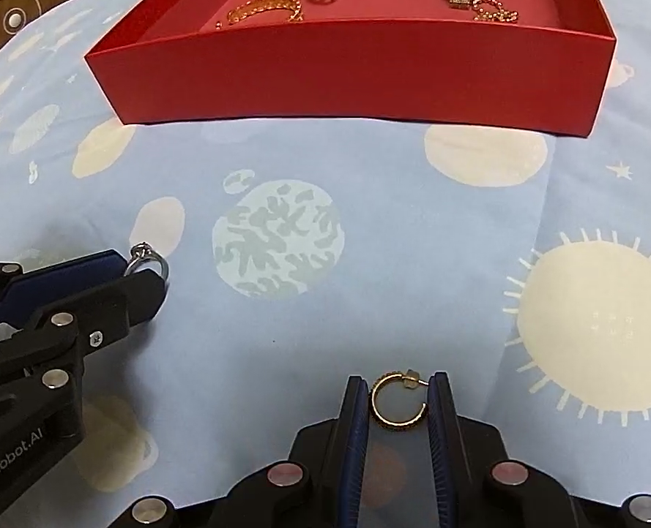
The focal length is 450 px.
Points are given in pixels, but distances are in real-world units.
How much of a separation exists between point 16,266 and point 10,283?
12mm

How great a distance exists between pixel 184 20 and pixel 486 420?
287 mm

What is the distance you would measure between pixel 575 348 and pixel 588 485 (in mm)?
43

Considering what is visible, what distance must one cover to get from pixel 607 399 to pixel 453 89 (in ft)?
0.414

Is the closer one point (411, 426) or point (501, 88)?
point (411, 426)

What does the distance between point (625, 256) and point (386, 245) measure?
0.085 metres

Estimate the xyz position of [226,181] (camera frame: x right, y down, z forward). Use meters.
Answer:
(-0.043, -0.035, 0.187)

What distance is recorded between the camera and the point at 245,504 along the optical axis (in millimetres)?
68

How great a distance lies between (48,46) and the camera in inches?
14.40

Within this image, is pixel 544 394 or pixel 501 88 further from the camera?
pixel 501 88

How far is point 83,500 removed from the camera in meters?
0.126

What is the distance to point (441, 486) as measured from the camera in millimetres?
80

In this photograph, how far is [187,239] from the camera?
174mm

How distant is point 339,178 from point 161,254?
0.077 meters

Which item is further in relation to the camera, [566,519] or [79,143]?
[79,143]

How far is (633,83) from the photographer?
17.2 cm

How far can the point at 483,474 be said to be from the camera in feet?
0.242

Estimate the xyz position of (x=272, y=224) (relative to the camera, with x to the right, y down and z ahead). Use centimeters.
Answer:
(-2.0, -1.5, 16.9)

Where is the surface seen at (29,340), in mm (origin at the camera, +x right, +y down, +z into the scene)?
(-80, 19, 101)

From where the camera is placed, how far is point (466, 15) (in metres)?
0.228

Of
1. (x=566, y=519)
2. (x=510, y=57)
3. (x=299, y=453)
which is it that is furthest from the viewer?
(x=510, y=57)

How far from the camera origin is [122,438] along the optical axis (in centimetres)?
13.5

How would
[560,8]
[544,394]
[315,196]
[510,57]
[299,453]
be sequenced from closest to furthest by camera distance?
[299,453] → [544,394] → [510,57] → [315,196] → [560,8]
